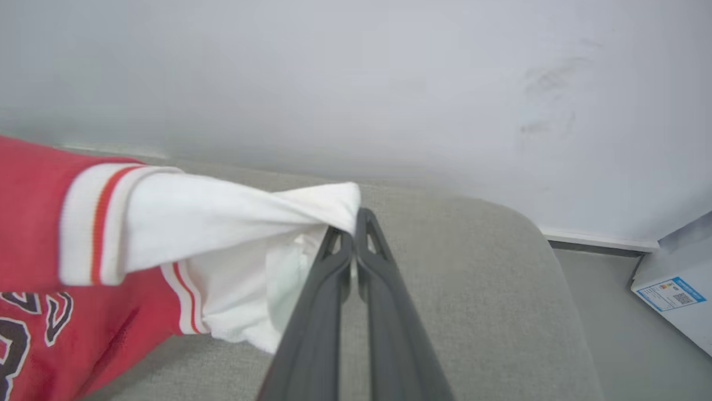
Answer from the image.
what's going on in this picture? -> a dark two-fingered gripper is pinching the white end of a red and white garment over a grey surface next to a pale wall.
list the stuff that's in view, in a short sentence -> there's a red and white garment, a dark gripper, a grey padded-looking surface, a pale wall, a bit of floor and a white object with a blue and white label.
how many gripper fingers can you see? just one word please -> two
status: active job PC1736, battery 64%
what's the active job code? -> it's PC1736
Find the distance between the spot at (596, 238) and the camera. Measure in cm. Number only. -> 69.3
